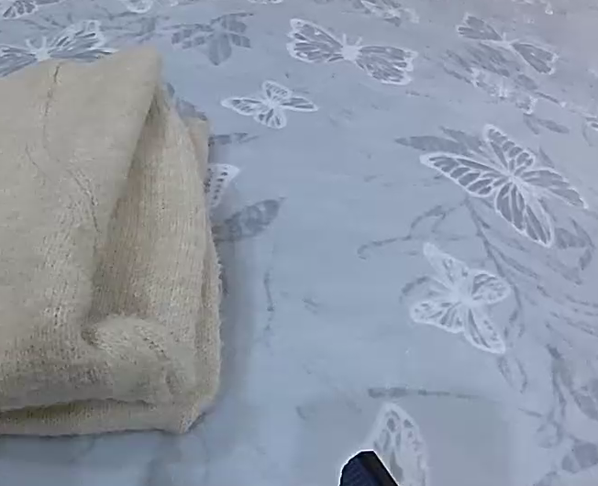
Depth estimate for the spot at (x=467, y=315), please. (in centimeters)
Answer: It's about 30.0 cm away.
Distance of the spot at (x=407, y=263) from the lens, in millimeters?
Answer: The depth is 322 mm.
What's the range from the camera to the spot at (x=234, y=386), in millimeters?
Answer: It's about 244 mm away.
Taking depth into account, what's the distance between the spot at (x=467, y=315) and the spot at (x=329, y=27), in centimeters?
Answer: About 38.7 cm, straight-line.
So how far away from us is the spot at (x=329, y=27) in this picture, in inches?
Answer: It's 22.8 in away.
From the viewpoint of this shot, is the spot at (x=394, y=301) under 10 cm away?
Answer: No
